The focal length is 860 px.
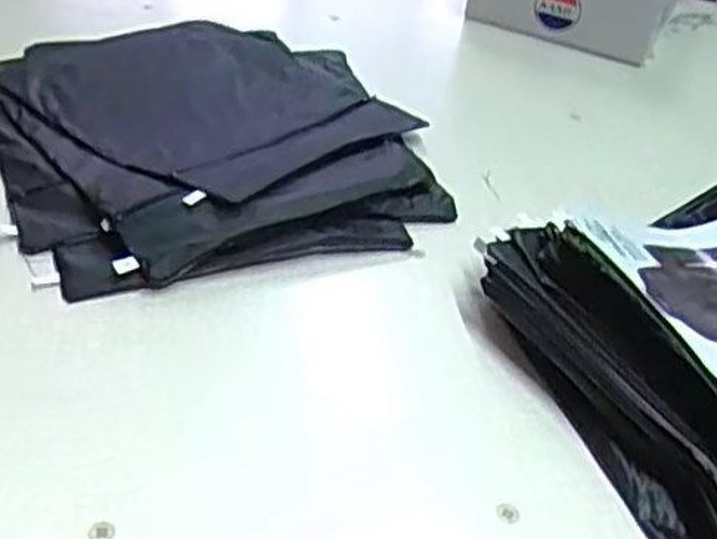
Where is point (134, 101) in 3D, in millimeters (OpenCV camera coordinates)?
(-196, -147, 748)

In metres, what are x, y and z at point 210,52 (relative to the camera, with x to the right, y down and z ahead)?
(-0.158, -0.231, 0.909)

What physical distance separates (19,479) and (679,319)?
406 millimetres

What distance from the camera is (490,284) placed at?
0.60 metres

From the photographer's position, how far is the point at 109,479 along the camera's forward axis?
18.63 inches

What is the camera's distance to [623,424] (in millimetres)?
529

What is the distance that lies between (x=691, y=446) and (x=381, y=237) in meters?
0.28

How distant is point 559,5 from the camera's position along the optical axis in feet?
3.43

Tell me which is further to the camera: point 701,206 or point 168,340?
point 701,206

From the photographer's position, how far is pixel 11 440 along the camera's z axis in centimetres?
49.0

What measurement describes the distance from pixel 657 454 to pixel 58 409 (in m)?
0.35

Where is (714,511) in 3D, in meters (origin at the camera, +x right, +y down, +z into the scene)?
(0.195, 0.132, 0.476)

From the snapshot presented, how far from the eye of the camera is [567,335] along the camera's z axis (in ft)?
1.86

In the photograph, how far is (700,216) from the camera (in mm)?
729

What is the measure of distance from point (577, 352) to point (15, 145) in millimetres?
475

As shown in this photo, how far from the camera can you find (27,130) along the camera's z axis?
0.72 meters

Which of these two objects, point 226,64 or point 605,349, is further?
point 226,64

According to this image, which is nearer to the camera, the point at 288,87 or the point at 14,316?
the point at 14,316

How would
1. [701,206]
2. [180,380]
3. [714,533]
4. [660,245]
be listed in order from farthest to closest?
[701,206] → [660,245] → [180,380] → [714,533]

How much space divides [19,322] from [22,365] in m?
0.04

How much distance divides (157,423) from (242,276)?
146mm

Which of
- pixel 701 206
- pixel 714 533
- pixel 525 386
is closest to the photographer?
pixel 714 533

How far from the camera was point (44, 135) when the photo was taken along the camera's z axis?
0.71 m
